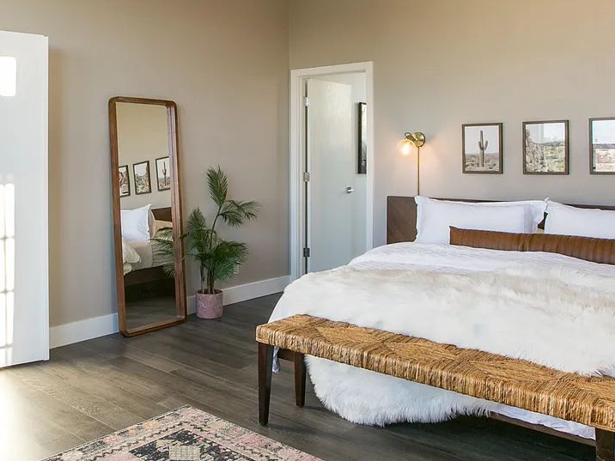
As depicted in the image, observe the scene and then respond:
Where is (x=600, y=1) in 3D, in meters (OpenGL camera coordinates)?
(2.02, 1.60, -4.52)

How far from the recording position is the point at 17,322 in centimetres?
387

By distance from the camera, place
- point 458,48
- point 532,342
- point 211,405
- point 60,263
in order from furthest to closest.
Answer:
1. point 458,48
2. point 60,263
3. point 211,405
4. point 532,342

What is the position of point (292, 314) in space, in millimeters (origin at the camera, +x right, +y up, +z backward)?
(-92, -432, -3430)

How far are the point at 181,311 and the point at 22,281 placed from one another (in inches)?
57.7

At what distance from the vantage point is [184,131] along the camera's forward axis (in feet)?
17.0

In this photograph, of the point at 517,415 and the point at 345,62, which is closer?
the point at 517,415

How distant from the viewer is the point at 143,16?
4705 millimetres

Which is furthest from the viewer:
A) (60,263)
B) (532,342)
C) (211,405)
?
(60,263)

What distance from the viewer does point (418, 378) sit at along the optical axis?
2680mm

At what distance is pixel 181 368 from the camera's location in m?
3.97

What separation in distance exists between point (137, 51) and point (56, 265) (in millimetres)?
1732

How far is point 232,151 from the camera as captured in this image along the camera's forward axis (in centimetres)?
563

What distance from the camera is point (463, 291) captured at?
3.15m

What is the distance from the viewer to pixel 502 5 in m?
4.91

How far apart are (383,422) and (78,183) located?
2632 millimetres

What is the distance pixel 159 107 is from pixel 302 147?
1709 millimetres

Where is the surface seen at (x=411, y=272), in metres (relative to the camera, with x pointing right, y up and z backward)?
(0.55, -0.22, -3.62)

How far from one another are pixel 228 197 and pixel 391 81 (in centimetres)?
173

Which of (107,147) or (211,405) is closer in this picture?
(211,405)

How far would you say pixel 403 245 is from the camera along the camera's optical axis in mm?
4452

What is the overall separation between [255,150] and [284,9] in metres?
1.47

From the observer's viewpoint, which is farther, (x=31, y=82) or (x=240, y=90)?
(x=240, y=90)
